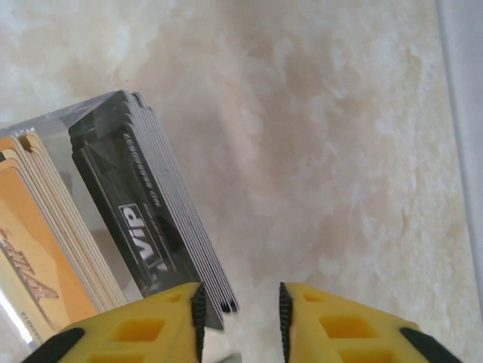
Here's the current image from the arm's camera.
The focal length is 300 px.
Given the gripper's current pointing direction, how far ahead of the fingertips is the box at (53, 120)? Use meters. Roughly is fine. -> around 0.03 meters
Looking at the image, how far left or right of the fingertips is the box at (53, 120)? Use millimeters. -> left: 66 millimeters
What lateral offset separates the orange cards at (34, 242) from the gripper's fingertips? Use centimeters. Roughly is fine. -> left: 7 centimeters
